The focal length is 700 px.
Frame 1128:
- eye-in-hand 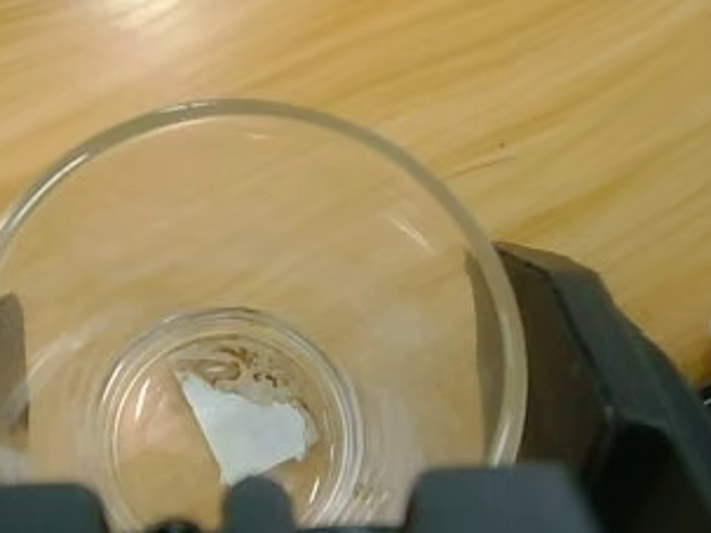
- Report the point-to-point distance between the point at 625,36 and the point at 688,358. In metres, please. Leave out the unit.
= 0.103
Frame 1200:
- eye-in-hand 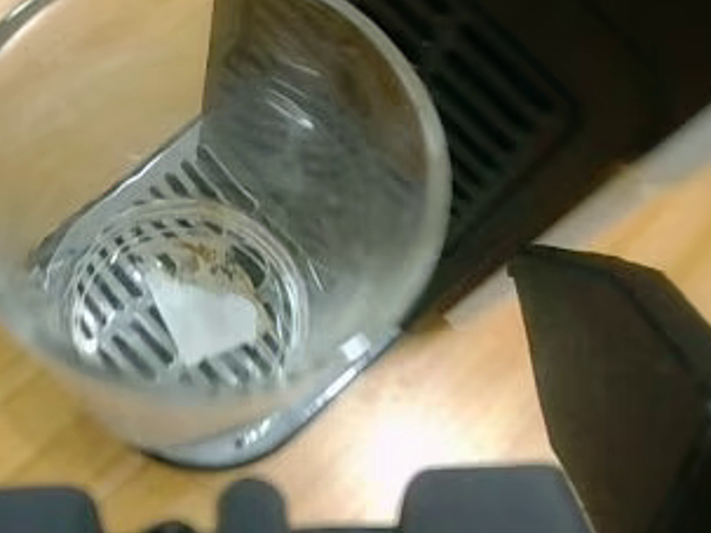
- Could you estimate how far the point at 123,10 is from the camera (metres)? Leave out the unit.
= 0.104
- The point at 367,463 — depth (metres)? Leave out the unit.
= 0.199
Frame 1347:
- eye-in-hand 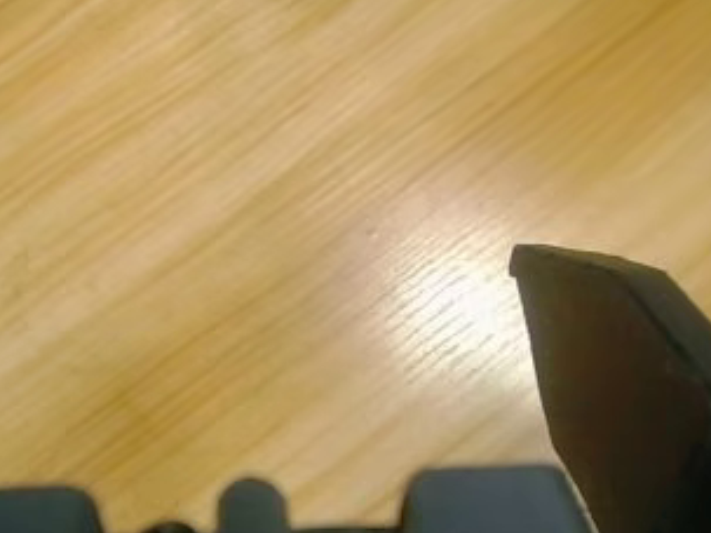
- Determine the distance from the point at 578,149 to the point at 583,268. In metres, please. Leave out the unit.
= 0.195
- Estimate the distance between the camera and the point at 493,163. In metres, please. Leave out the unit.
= 0.281
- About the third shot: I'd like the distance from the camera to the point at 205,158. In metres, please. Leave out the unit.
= 0.254
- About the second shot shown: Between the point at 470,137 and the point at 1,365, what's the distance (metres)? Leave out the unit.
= 0.136
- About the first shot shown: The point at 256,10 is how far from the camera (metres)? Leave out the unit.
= 0.213
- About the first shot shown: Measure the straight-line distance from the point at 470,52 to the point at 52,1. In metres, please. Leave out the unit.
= 0.123
